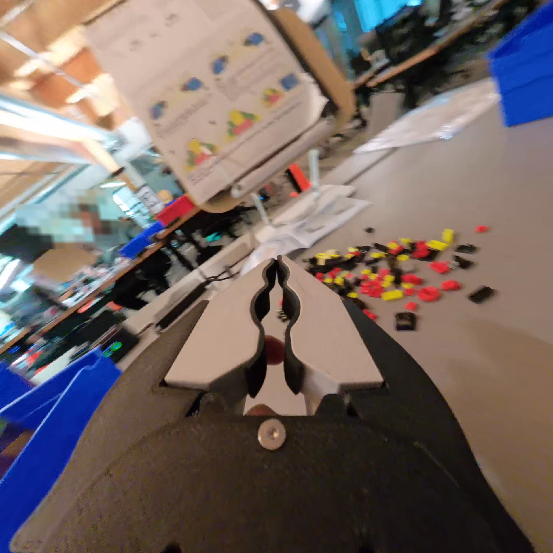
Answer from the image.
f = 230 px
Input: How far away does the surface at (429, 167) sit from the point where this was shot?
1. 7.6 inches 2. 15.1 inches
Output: 2.
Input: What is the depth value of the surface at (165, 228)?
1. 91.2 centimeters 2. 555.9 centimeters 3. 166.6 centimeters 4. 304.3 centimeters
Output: 3.
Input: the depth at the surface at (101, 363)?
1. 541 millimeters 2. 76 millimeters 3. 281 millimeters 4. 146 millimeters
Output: 3.
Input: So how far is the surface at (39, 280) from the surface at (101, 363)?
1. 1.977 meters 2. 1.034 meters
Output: 1.
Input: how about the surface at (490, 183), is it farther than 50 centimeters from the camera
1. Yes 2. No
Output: 2.
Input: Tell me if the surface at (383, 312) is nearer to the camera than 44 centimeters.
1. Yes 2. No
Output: 1.
